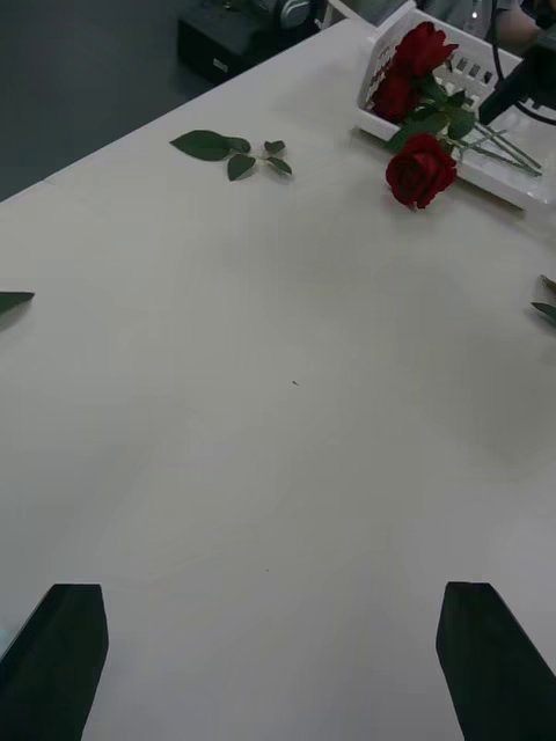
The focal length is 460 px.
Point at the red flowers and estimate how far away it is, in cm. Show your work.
Location: (418, 168)
Opposite edges: (400, 151), (438, 193)
Span in the image = sqrt((438 - 400)**2 + (193 - 151)**2) = 57 px
True span ~ 7.5 cm
Depth = focal length * true span / span in the image = 460 * 7.5 / 57 = 60.5 cm
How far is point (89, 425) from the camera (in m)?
0.36
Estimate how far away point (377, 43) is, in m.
0.65
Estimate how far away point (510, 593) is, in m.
0.37
